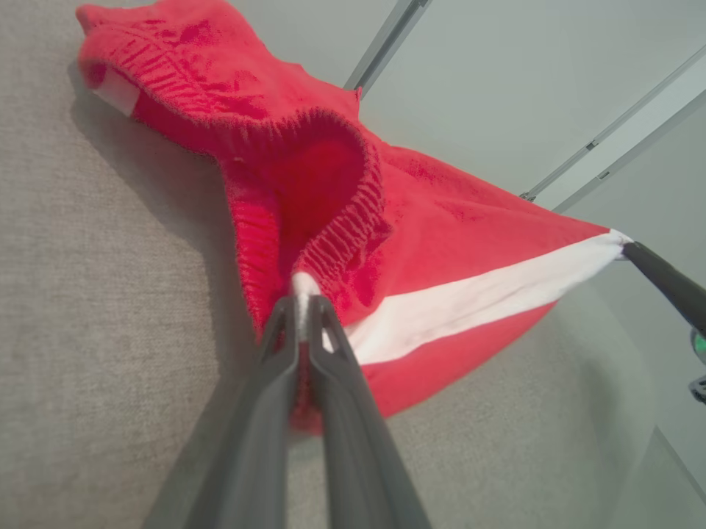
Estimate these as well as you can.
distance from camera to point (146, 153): 0.151 meters
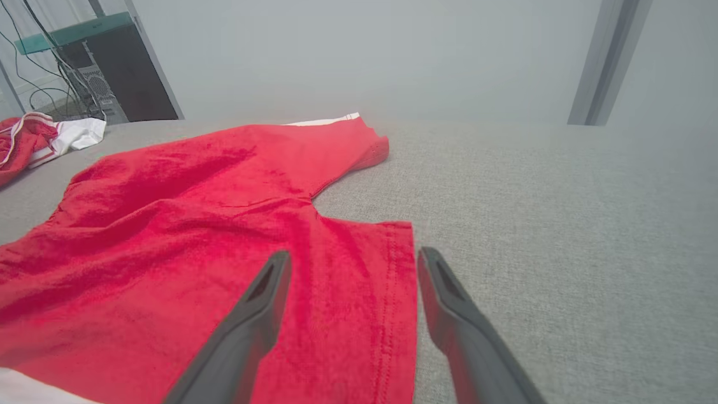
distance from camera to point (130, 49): 1.415 meters
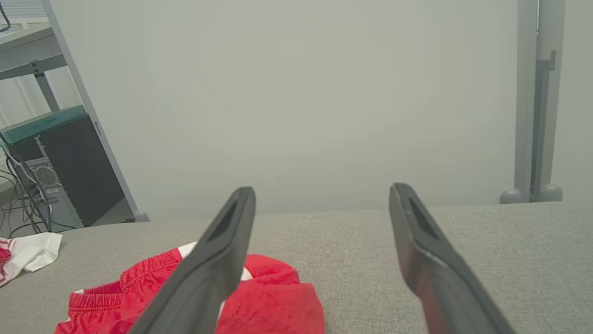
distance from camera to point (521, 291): 0.256 meters
